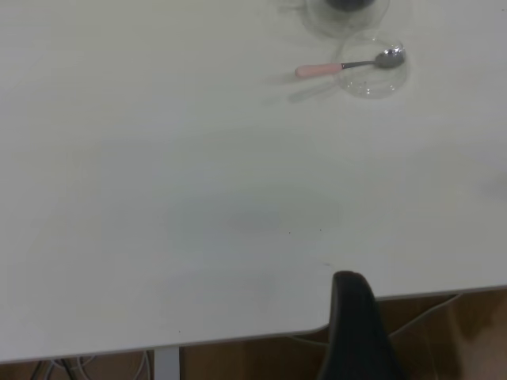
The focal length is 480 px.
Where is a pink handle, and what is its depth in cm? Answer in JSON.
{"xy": [312, 70], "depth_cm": 57.5}
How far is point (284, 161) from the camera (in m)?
0.52
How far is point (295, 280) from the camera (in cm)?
46.3
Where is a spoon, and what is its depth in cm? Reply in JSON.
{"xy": [390, 58], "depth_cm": 57.9}
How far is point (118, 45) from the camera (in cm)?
59.4
